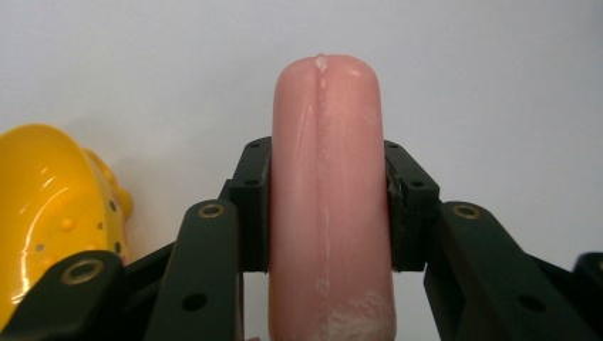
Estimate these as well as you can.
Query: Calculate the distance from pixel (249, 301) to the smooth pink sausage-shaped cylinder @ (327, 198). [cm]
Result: Approx. 13.0 cm.
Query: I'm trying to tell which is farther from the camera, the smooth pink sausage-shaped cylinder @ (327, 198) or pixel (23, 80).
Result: Pixel (23, 80).
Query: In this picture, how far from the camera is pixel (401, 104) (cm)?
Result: Approx. 23.3 cm.
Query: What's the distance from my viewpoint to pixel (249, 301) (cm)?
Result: Approx. 18.0 cm.
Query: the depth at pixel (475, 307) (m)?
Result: Approx. 0.056 m.
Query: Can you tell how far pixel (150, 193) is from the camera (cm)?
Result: Approx. 20.1 cm.
